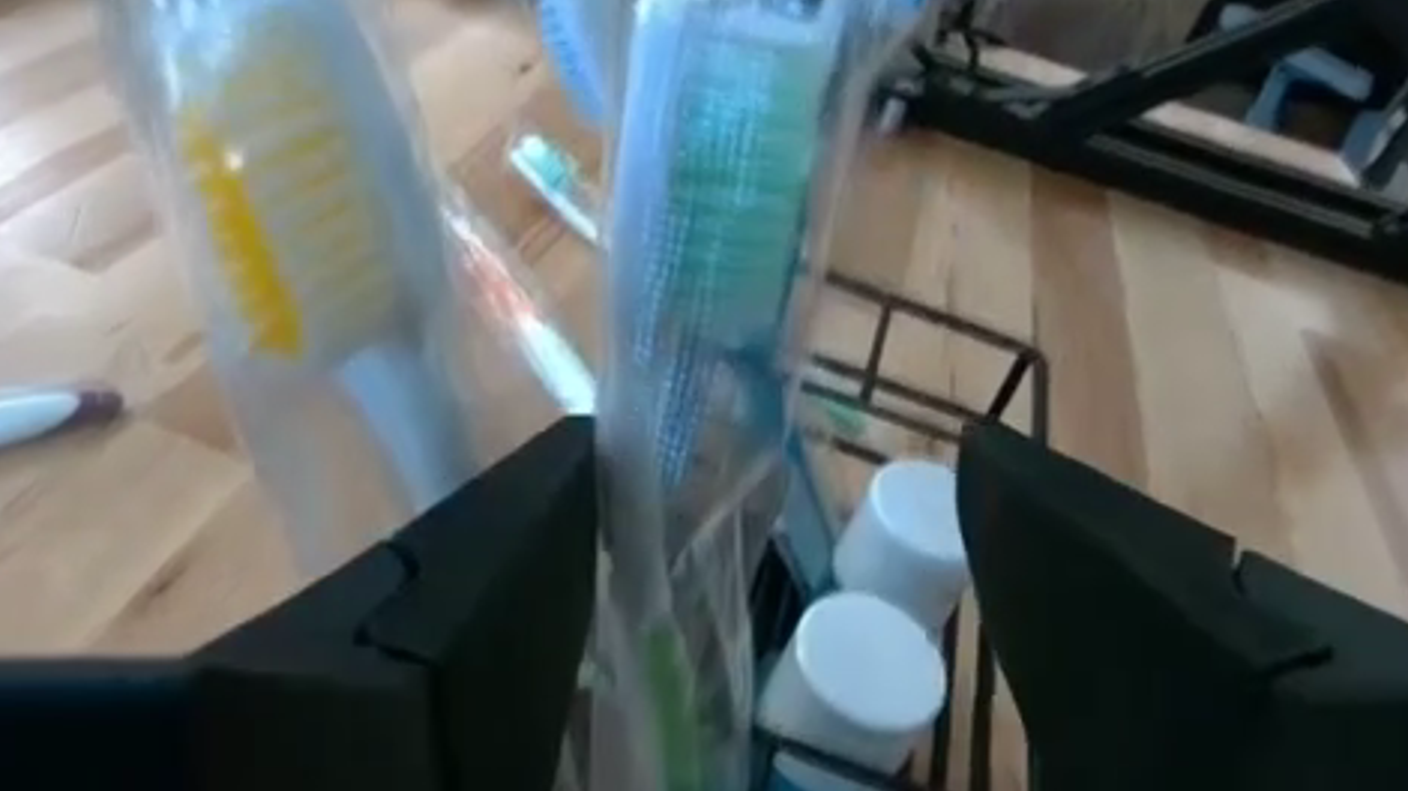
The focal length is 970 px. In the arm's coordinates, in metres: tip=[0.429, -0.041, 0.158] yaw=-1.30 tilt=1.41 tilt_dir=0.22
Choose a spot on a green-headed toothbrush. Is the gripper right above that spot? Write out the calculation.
Green-headed toothbrush: at (705, 268)
Going straight down, the gripper lands at: (781, 476)
Error right in the image ≈ -0.015 m
Error up in the image ≈ 0.002 m
Image right, in the arm's axes = (cos(yaw), sin(yaw)) = (cos(-1.30), sin(-1.30)) = (0.267, -0.964)
Image up, in the arm's axes = (-sin(yaw), cos(yaw)) = (0.964, 0.267)
Move = error right · image right + error up · image up = -0.015 · (0.267, -0.964) + 0.002 · (0.964, 0.267) = (-0.002, 0.015) m
Goal = tip + move = (0.429, -0.041) + (-0.002, 0.015) = (0.427, -0.026) m
Length of the move = √((-0.002)² + 0.015²) = 0.015 m
Lined up (within 0.02 m)? 0.015 < 0.02, so yes
